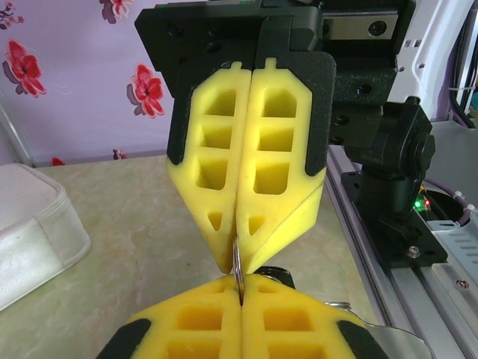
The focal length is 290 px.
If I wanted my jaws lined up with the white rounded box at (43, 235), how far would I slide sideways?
left: 9.4 inches
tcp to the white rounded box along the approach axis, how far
about 7.8 inches
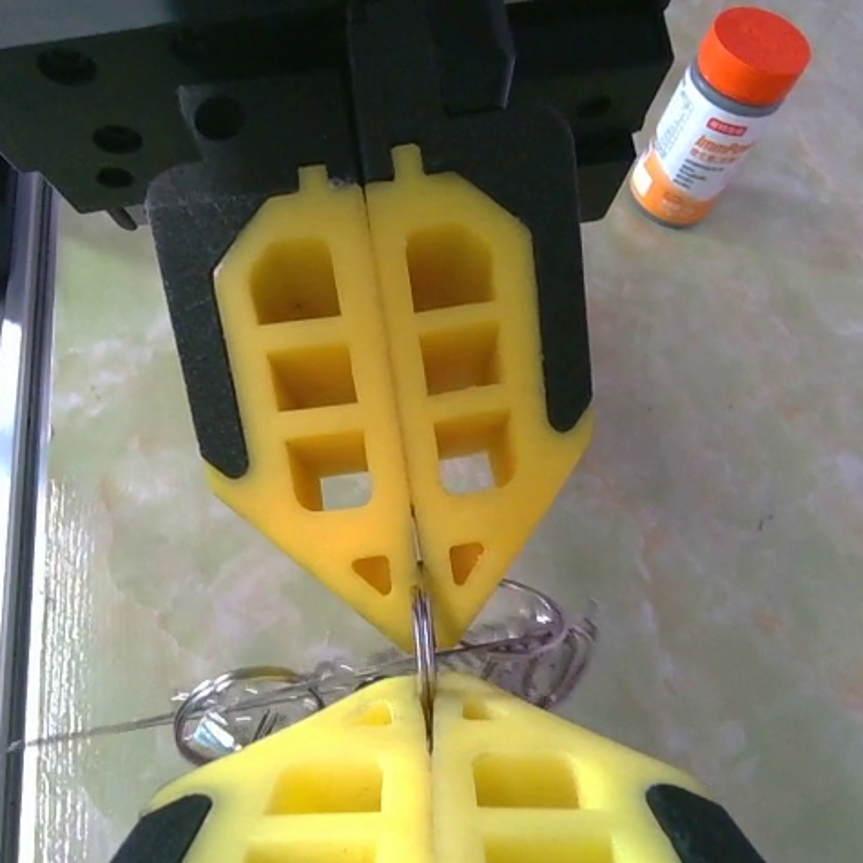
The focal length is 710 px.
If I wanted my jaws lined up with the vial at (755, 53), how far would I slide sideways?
right: 6.5 inches
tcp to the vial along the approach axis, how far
about 12.6 inches
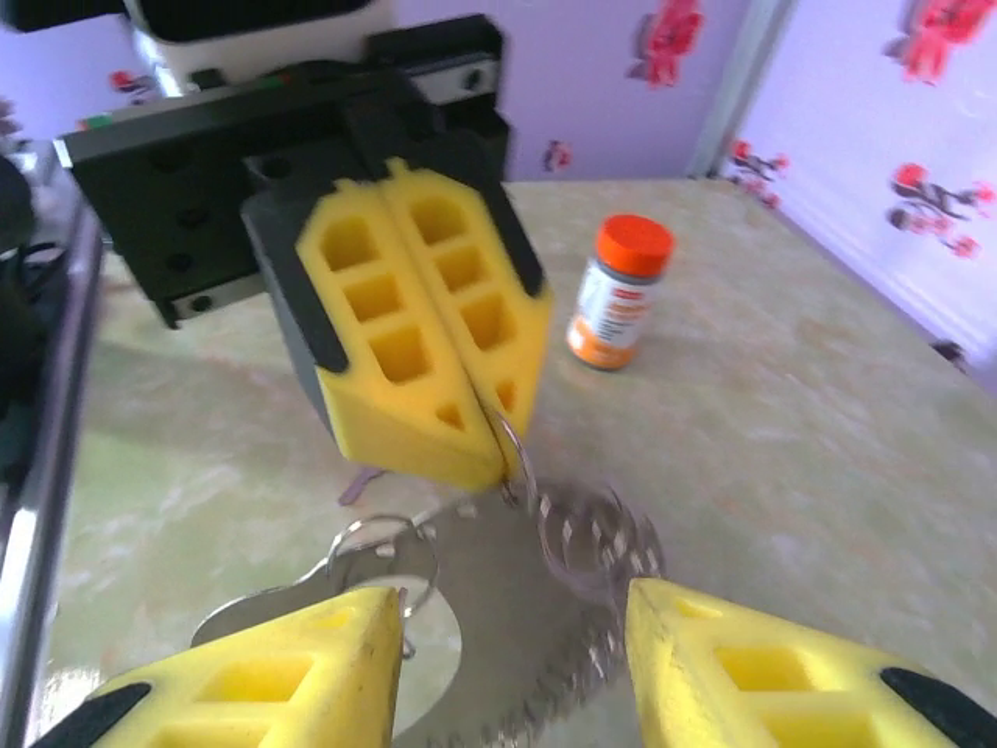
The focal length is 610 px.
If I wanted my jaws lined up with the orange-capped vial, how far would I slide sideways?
right: 3.1 inches
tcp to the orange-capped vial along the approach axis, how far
about 13.3 inches
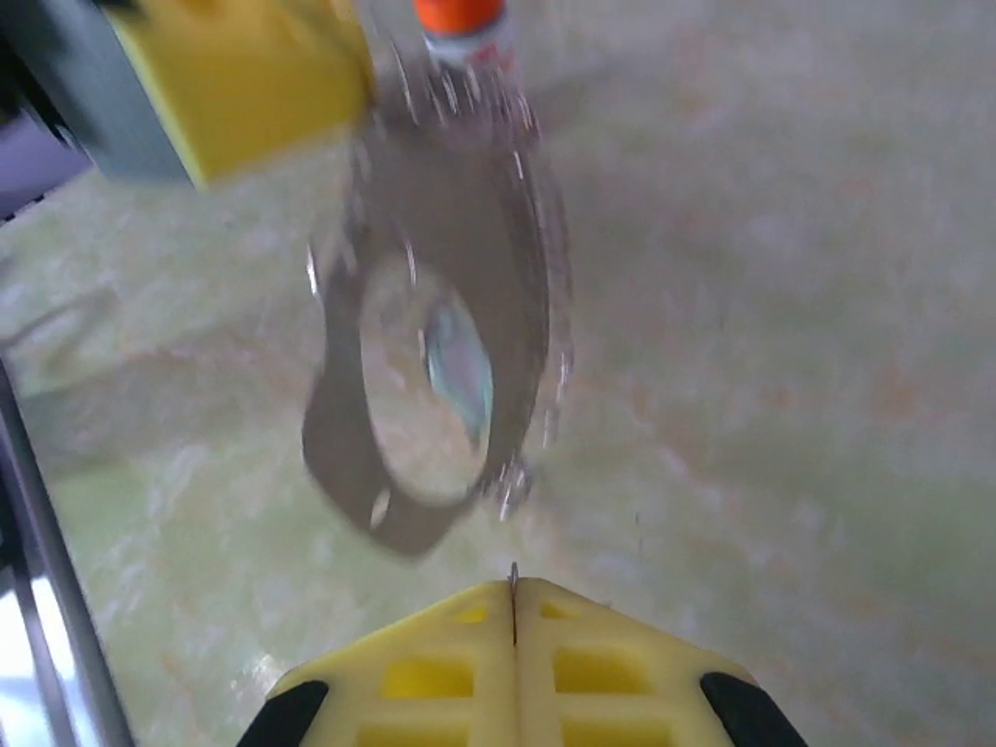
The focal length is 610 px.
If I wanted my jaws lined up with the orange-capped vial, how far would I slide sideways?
left: 0.8 inches
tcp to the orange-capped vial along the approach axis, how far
about 12.5 inches
